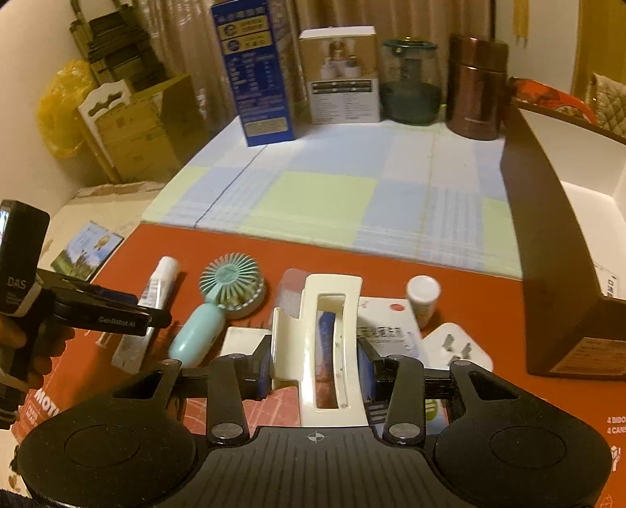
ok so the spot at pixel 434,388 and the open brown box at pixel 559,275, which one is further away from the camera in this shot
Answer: open brown box at pixel 559,275
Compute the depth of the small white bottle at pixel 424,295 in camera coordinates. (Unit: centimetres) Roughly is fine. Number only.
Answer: 23
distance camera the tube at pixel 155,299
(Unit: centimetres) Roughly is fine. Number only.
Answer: 30
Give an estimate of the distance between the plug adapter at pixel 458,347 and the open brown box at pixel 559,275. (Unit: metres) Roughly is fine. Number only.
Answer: 0.10
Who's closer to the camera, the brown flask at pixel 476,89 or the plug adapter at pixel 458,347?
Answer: plug adapter
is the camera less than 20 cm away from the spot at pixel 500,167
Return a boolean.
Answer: False
